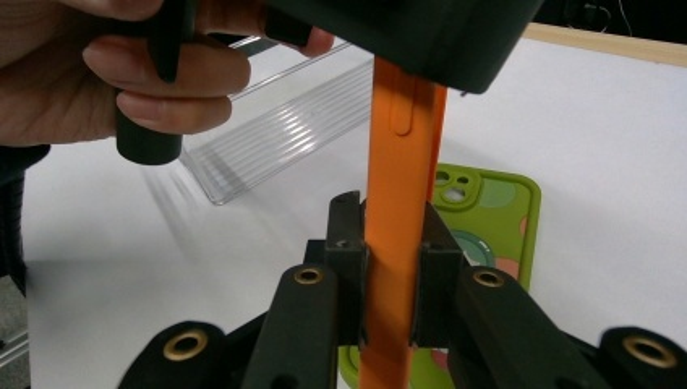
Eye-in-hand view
**Question:** Hey, which is nearer the camera, the spot at pixel column 217, row 96 or the spot at pixel column 464, row 370?
**Answer:** The spot at pixel column 464, row 370 is the nearer one.

**Question:** Measure the straight-line distance from the spot at pixel column 572, row 107 to the spot at pixel column 320, row 83. No need to be exact.
**Answer:** ~243mm

**Question:** Who's closer to the camera, the spot at pixel column 572, row 107 or the spot at pixel column 211, row 109?
**Answer:** The spot at pixel column 211, row 109, it seems.

**Question:** Estimate depth: the spot at pixel column 320, row 83. No need to be exact.
**Answer:** Close to 391mm.

